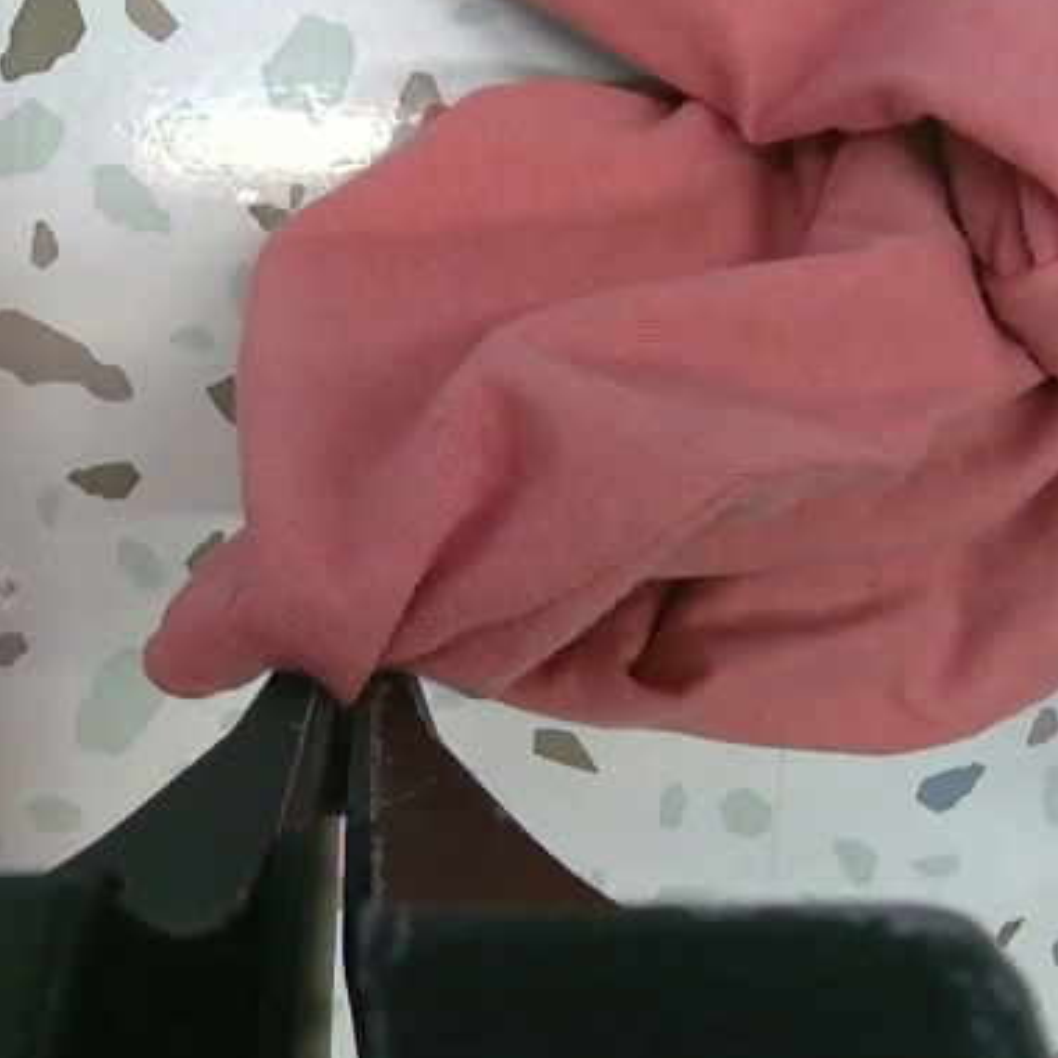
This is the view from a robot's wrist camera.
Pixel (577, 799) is 0.0 in above the work surface.
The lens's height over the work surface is 8.6 in.
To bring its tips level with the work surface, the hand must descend 3.1 in.
